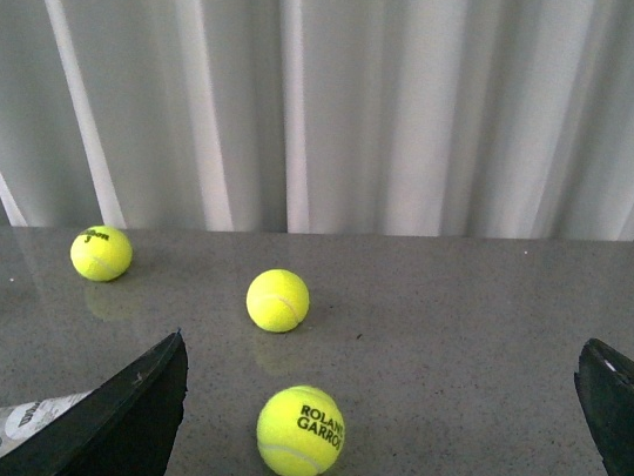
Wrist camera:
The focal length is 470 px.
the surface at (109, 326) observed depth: 53 cm
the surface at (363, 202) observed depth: 73 cm
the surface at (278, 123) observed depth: 67 cm
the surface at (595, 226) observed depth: 73 cm
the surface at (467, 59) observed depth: 60 cm
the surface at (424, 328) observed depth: 52 cm
